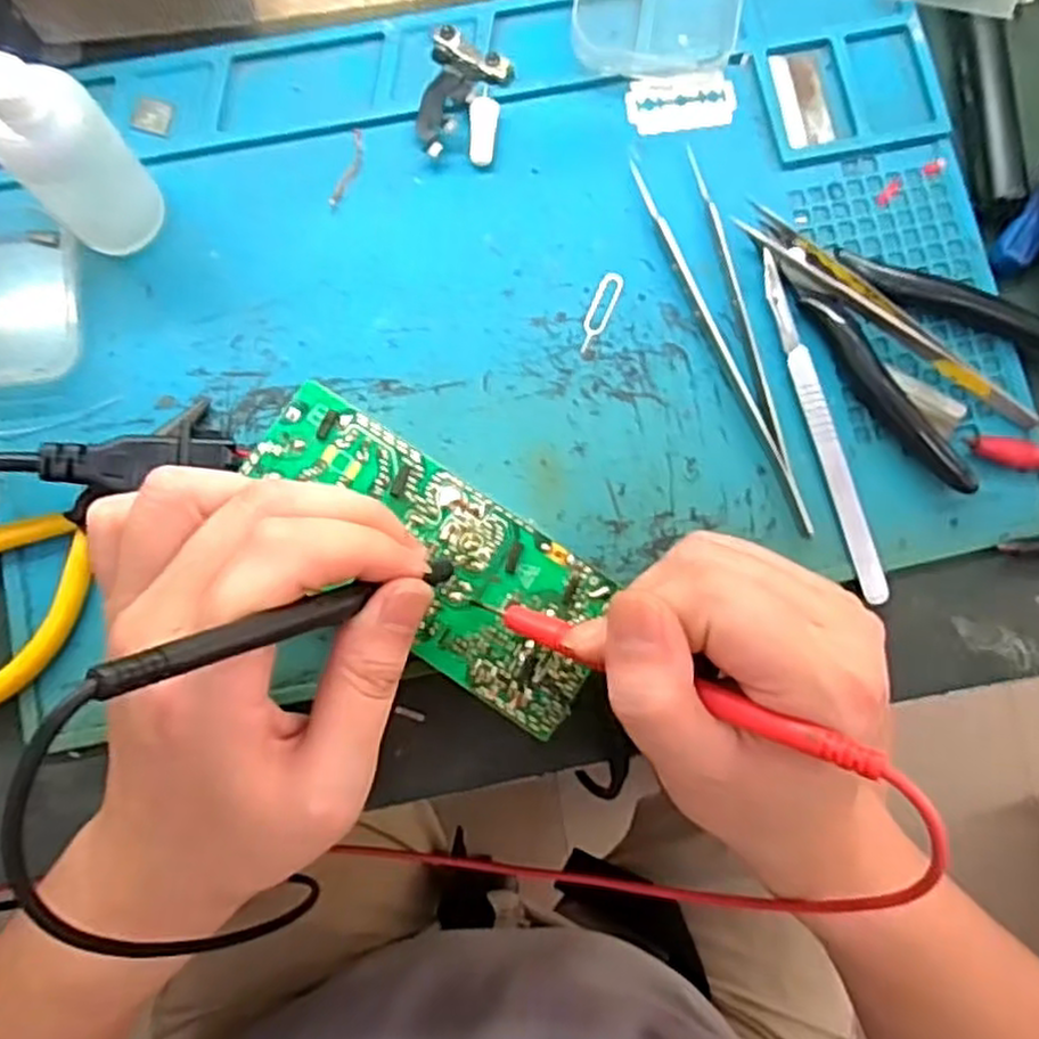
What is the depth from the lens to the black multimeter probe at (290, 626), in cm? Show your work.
Edges: (92, 685), (453, 567)
True span across the line of sight ≈ 9.5 cm
Span in pixels = √((453 - 92)² + (685 - 567)²) = 380 px
Focal length ≈ 820 px
Distance from the camera = focal length · true span / span in pixels = 820 · 9.5 / 380 = 20.5 cm
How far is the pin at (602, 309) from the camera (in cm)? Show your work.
Edges: (618, 273), (582, 355)
True span across the line of sight ≈ 3.4 cm
Span in pixels = √((618 - 582)² + (355 - 273)²) = 90 px
Distance from the camera = focal length · true span / span in pixels = 820 · 3.4 / 90 = 31.0 cm
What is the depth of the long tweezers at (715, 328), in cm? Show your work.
Edges: (630, 163), (812, 536)
True span across the line of sight ≈ 15.4 cm
Span in pixels = √((812 - 630)² + (536 - 163)²) = 415 px
Distance from the camera = focal length · true span / span in pixels = 820 · 15.4 / 415 = 30.4 cm
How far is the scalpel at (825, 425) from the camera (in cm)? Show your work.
Edges: (762, 250), (879, 604)
True span across the line of sight ≈ 13.8 cm
Span in pixels = √((879 - 762)² + (604 - 250)²) = 373 px
Distance from the camera = focal length · true span / span in pixels = 820 · 13.8 / 373 = 30.3 cm
